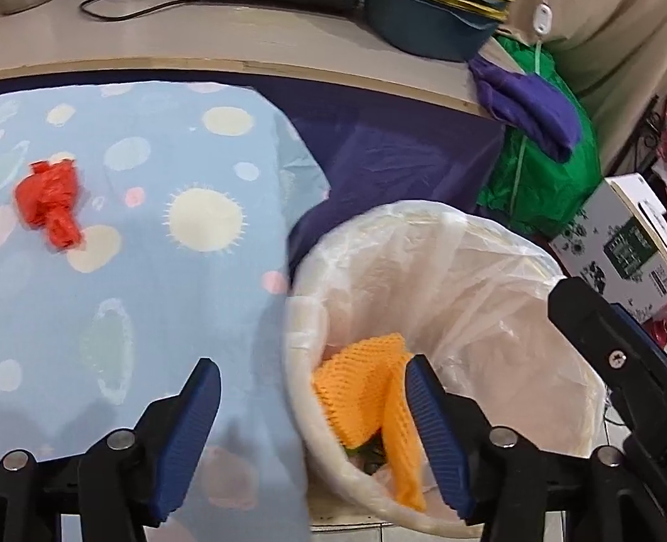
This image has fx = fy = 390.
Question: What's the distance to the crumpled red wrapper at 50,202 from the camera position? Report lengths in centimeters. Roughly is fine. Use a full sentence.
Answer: From where the picture was taken, the crumpled red wrapper at 50,202 is about 24 cm away.

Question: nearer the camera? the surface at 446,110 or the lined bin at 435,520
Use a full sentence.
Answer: Out of the surface at 446,110 and the lined bin at 435,520, closest to the camera is the lined bin at 435,520.

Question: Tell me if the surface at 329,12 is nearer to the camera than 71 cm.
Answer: yes

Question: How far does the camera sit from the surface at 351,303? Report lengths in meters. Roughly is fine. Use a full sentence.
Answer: The surface at 351,303 lies at roughly 0.35 m from the camera.

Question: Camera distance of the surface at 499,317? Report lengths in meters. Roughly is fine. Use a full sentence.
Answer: The estimated depth of the surface at 499,317 from the camera is 0.36 m.

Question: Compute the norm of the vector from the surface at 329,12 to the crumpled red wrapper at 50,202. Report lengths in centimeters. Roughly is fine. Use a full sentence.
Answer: As the crow flies, the surface at 329,12 to the crumpled red wrapper at 50,202 is 53 cm.

